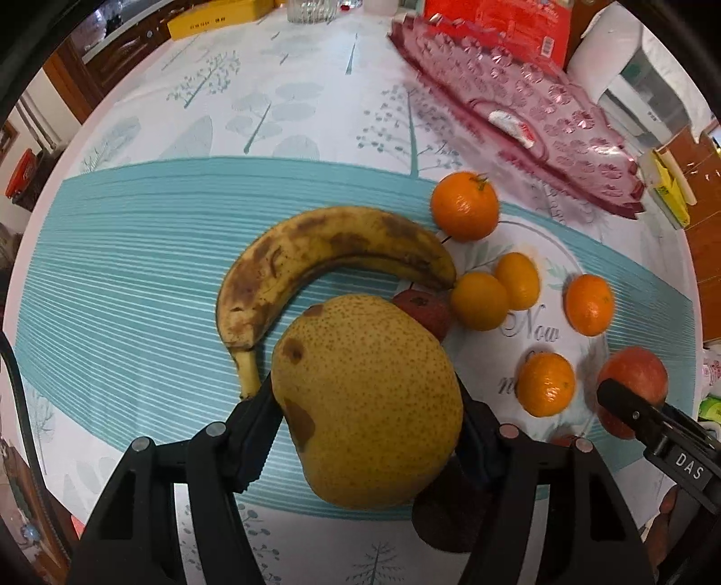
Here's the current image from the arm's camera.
distance camera the spotted banana seen at <315, 256>
(in m)
=> 0.135
Looking at this photo, is the point at <205, 191> or the point at <438, 401> farther from where the picture was taken?
=> point at <205, 191>
Depth comparison between the yellow speckled pear seen at <367, 400> and the point at <175, 210>: which is farther?
=> point at <175, 210>
